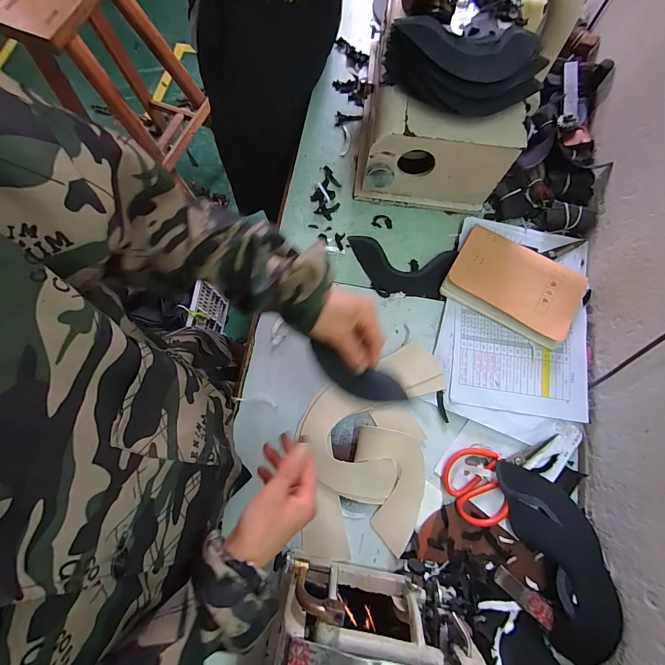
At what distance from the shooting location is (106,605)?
9.44 inches

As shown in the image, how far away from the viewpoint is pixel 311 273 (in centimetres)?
33.6

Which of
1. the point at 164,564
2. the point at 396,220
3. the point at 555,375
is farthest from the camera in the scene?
the point at 396,220

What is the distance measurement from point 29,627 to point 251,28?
76.5 centimetres

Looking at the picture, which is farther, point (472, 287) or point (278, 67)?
point (278, 67)

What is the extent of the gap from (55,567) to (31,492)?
0.05 m

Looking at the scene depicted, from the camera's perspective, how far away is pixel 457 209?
60.4 cm

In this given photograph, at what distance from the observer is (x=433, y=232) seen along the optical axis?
59.9 centimetres

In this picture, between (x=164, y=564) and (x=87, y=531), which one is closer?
(x=87, y=531)

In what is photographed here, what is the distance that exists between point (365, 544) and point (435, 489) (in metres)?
0.13

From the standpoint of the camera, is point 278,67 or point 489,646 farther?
point 278,67

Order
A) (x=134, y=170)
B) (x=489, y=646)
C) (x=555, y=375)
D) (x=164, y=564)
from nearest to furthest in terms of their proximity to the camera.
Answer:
(x=134, y=170) → (x=164, y=564) → (x=489, y=646) → (x=555, y=375)

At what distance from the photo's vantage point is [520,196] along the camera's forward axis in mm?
582

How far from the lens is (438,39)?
44.0 cm

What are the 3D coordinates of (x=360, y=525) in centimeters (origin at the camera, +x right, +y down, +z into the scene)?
(4.1, 28.2, 47.9)

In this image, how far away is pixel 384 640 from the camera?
358mm

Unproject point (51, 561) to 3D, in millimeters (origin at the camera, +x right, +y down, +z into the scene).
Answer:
(-161, 132, 189)

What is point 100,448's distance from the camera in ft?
0.74

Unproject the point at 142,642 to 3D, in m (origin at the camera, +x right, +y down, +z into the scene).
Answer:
(-0.152, 0.248, 0.263)

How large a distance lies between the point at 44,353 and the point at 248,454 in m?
0.34

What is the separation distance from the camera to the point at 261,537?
0.30m

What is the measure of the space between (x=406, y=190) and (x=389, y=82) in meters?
0.16

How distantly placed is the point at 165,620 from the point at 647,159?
80.9cm
